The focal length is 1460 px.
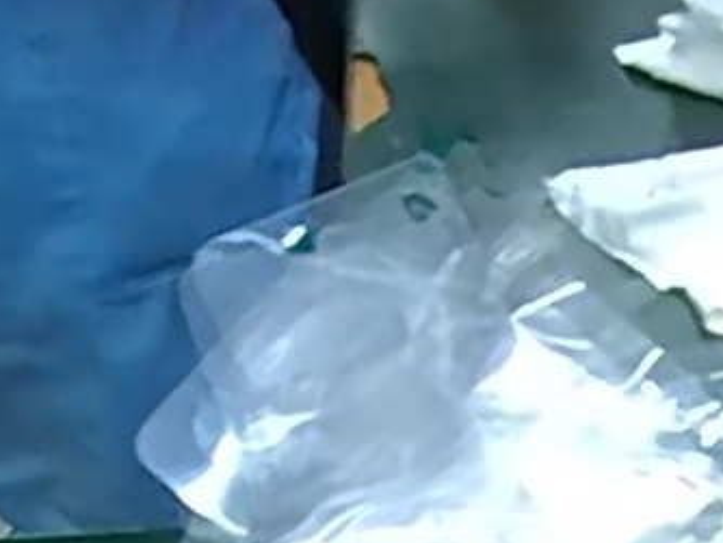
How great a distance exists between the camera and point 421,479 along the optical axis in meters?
0.368

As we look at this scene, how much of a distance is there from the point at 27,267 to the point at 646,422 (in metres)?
0.426

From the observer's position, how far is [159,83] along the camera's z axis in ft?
2.157

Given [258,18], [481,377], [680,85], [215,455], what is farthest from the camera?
[258,18]

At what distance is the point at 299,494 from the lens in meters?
0.357

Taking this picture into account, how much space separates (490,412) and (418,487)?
0.033m

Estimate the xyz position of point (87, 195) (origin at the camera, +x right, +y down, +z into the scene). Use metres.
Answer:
(-0.130, -0.036, 0.703)

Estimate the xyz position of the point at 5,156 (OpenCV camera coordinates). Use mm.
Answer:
(-170, -54, 704)

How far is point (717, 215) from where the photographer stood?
0.441 m

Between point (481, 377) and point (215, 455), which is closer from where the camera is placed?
point (215, 455)

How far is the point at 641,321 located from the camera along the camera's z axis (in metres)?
0.416

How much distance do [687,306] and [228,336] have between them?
13.6cm

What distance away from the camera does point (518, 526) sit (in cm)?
36.2

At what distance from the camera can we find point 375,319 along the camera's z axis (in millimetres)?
392

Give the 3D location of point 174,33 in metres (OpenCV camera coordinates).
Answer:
(-0.085, -0.107, 0.673)

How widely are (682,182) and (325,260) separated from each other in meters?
0.126

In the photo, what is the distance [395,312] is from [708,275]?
9.6 cm

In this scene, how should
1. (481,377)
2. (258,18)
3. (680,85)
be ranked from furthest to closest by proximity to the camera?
1. (258,18)
2. (680,85)
3. (481,377)

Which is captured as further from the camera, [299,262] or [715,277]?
[715,277]

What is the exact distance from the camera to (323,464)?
1.191 feet

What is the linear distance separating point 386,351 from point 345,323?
0.014m

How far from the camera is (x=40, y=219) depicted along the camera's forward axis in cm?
71.8
